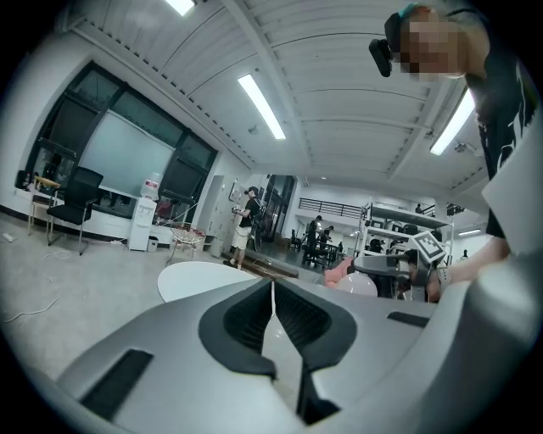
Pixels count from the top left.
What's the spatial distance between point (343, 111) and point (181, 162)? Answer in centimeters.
318 centimeters.

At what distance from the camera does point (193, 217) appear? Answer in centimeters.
277 centimeters.

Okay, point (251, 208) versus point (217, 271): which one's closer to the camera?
Point (217, 271).

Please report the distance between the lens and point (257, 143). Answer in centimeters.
289 centimeters.

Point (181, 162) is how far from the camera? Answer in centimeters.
236 centimeters.

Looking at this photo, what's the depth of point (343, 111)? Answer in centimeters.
144 centimeters.

